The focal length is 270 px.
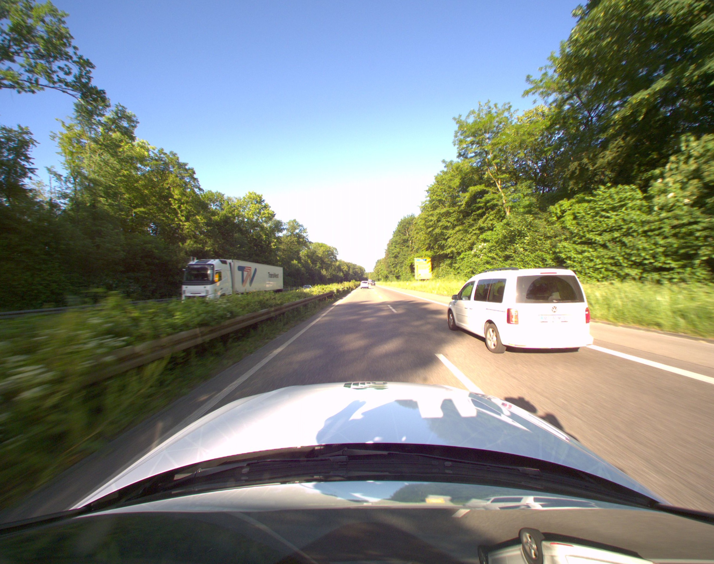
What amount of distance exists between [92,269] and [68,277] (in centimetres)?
211

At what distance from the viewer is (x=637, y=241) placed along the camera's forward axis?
11.4 metres

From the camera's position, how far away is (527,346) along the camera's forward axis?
4510 millimetres

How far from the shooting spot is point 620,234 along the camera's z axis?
40.5ft

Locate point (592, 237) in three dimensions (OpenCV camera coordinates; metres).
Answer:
(11.87, -2.18, 13.76)

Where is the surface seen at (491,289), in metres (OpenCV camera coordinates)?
(2.86, 0.20, 5.92)

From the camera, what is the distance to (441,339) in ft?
23.5

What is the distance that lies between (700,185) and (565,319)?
11526mm

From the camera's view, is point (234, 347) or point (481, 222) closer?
point (234, 347)

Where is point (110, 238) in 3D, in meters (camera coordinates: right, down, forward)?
(-19.41, -3.16, 20.60)

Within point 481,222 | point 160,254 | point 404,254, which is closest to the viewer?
point 160,254

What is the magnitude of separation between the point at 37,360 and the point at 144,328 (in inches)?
54.1

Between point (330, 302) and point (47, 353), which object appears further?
point (330, 302)

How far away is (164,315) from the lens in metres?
4.53

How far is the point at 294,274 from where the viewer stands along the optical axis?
74692mm

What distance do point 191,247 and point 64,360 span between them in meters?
33.9

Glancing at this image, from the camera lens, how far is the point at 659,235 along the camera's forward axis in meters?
10.8

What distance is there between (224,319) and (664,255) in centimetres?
1708

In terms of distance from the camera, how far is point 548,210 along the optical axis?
1977 centimetres

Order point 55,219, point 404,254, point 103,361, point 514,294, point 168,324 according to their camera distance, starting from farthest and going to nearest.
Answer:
point 404,254, point 55,219, point 514,294, point 168,324, point 103,361

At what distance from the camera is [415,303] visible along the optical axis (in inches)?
714

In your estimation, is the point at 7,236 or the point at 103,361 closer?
the point at 103,361

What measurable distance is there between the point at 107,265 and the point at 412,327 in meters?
25.1
